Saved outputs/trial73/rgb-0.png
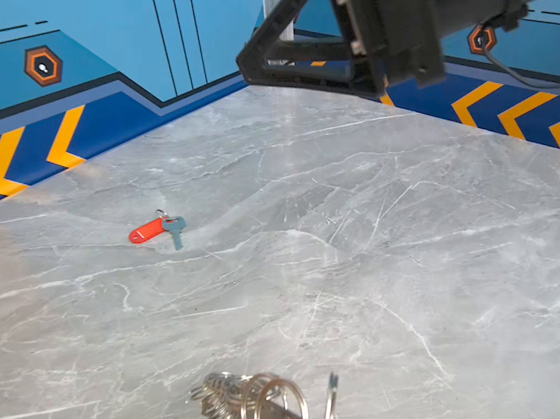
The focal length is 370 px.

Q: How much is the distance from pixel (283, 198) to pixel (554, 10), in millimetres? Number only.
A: 472
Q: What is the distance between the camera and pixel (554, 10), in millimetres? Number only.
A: 520
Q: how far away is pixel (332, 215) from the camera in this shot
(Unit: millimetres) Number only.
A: 436
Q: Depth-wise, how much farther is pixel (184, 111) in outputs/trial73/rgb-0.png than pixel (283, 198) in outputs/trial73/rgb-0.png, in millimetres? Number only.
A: 262
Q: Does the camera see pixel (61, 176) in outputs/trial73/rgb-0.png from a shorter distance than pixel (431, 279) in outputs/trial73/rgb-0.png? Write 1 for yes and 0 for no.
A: 0
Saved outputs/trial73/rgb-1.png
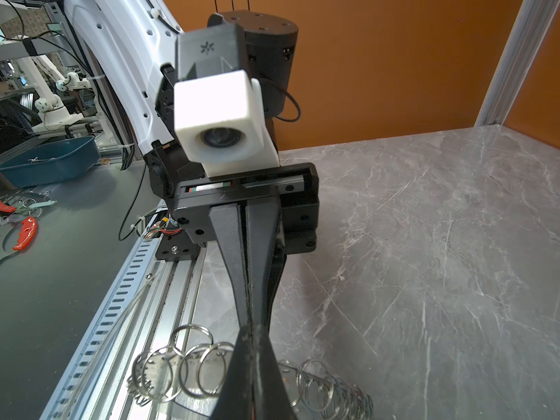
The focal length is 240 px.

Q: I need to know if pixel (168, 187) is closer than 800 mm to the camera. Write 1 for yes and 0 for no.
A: 1
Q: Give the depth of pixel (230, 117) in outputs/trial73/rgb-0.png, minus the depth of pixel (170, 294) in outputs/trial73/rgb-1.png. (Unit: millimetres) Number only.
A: 347
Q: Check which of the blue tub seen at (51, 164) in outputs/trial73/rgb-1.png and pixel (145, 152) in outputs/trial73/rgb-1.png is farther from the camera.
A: blue tub seen at (51, 164) in outputs/trial73/rgb-1.png
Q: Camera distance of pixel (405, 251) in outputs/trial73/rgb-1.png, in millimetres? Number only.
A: 361
